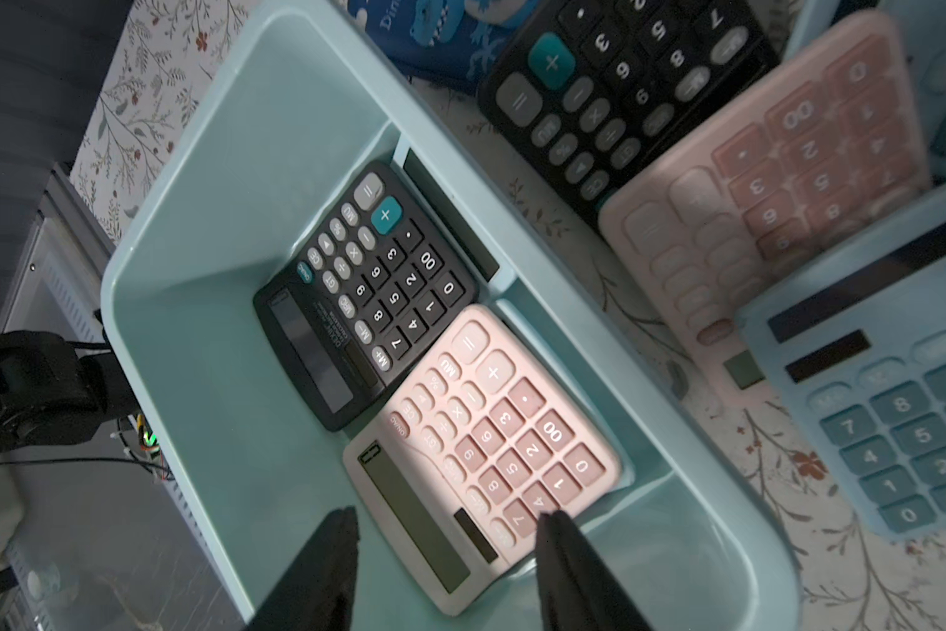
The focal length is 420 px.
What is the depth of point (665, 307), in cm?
21.1
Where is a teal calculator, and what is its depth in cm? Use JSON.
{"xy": [908, 342], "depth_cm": 18.5}
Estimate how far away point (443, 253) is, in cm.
26.8
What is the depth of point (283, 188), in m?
0.267
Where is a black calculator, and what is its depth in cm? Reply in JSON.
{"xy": [367, 295], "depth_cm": 29.0}
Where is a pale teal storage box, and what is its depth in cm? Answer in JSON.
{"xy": [309, 105], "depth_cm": 23.2}
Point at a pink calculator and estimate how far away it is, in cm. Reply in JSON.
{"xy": [808, 157], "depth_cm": 17.1}
